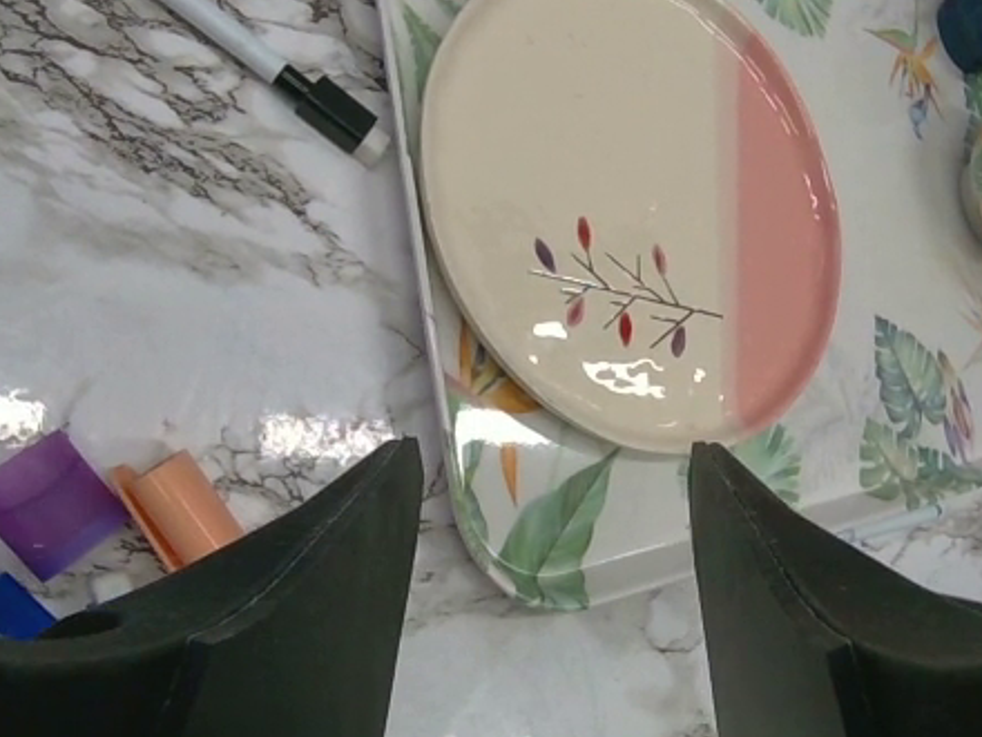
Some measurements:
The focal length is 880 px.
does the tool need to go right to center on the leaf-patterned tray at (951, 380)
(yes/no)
yes
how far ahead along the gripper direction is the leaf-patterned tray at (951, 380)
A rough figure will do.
I'd say 0.21 m.
